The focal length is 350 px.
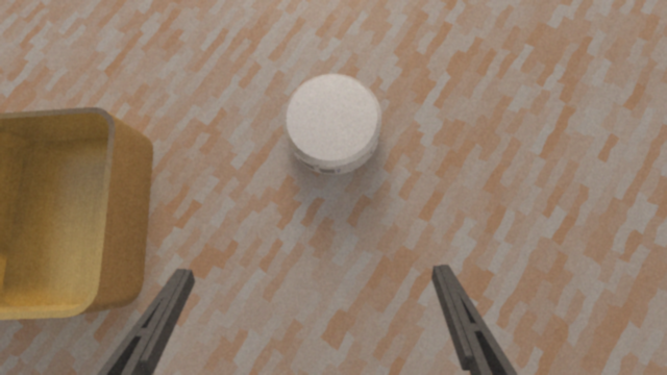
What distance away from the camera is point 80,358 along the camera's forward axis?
0.986 ft

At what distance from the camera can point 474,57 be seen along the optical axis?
34.0cm

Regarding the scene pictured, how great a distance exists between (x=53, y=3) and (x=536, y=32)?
0.506 m

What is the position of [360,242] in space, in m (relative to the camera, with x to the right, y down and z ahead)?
(0.023, 0.048, 0.308)

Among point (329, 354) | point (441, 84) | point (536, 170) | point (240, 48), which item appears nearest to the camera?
point (329, 354)

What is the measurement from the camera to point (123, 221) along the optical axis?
28.9 cm

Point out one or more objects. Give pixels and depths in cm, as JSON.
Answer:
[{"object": "can", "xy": [332, 123], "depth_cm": 29.6}, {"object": "bin", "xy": [67, 213], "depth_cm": 32.7}]

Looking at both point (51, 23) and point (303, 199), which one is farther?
point (51, 23)

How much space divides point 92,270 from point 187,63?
215 mm

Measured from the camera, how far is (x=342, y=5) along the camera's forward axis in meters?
0.362

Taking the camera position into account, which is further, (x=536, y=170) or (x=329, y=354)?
(x=536, y=170)

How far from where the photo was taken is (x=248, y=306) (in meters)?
0.302

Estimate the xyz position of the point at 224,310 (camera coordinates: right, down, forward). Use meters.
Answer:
(-0.093, 0.106, 0.302)

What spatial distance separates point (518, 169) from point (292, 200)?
0.204 metres

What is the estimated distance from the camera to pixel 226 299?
30.4 centimetres

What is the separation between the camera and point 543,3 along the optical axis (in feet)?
1.143

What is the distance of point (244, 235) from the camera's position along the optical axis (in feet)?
1.035

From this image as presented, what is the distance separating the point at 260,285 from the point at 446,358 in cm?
16.4
